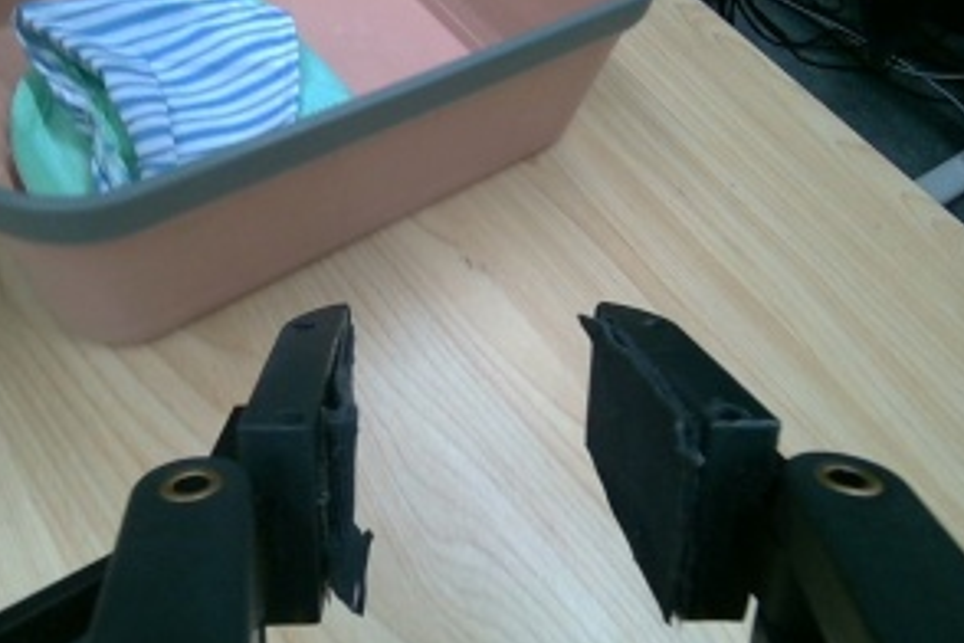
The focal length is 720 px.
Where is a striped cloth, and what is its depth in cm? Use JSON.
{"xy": [165, 60], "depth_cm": 29.2}
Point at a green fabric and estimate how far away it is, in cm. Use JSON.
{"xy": [47, 145], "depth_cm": 28.0}
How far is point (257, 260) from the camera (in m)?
0.252
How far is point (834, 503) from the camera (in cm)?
6.3
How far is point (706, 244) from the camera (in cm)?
32.8
